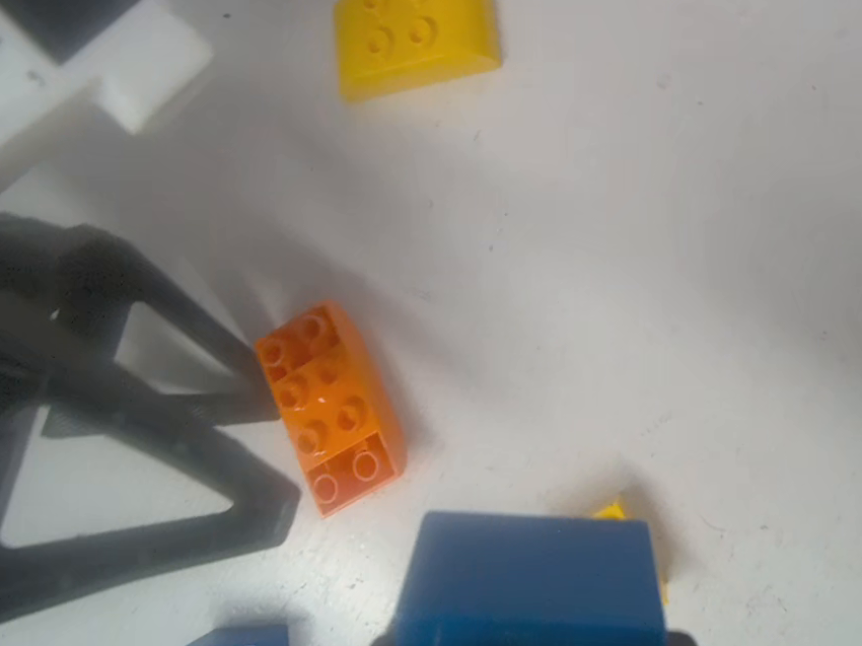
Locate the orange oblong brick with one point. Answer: 330,410
